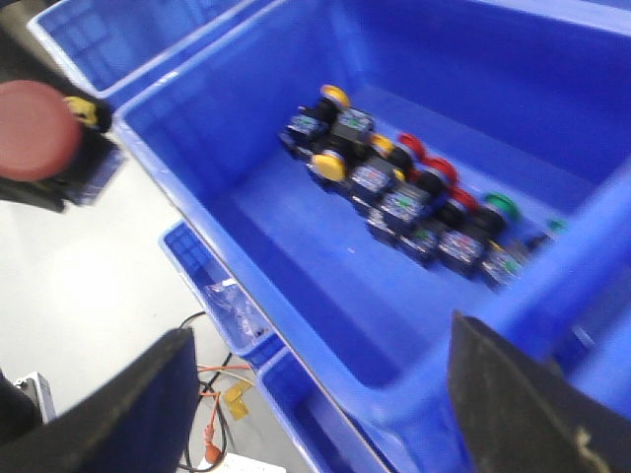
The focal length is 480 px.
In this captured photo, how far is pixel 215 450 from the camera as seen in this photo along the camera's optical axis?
1170 mm

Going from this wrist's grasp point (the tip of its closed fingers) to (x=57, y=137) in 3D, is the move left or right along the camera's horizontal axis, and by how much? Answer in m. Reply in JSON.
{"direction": "left", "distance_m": 0.099}

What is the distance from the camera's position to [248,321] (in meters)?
1.083

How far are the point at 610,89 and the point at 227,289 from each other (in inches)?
37.55

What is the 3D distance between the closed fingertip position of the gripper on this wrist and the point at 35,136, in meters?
0.141

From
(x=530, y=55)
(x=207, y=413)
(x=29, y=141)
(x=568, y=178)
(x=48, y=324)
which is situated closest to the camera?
(x=29, y=141)

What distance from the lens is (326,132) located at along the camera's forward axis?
1.862 ft

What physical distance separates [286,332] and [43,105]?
0.531ft

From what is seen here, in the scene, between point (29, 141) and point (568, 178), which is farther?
point (568, 178)

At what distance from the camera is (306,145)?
56.6cm

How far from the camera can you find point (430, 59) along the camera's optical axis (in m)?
0.526

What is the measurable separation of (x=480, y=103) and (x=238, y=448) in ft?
3.282

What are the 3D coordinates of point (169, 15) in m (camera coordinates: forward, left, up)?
(0.921, 0.270, 0.395)

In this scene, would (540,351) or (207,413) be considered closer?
(540,351)

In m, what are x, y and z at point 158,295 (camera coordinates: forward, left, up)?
(1.575, 0.499, -0.226)

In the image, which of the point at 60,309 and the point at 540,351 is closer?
the point at 540,351

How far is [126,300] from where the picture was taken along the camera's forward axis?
5.246ft

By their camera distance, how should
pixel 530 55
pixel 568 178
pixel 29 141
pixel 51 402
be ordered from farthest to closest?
pixel 51 402 > pixel 568 178 > pixel 530 55 > pixel 29 141

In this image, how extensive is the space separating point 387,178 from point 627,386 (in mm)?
274

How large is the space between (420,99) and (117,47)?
0.608m

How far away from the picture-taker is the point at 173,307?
152.1 centimetres

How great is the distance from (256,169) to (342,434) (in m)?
0.564

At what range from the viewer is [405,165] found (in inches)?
18.93

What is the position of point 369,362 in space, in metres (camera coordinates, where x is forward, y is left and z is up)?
(0.414, -0.048, -0.117)

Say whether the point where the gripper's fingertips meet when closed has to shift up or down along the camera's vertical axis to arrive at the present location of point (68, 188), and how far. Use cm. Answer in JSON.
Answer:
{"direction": "up", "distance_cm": 4.8}

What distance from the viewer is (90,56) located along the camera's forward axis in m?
0.886

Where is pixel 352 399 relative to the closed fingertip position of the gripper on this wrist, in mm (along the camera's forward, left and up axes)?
(117, -16, -52)
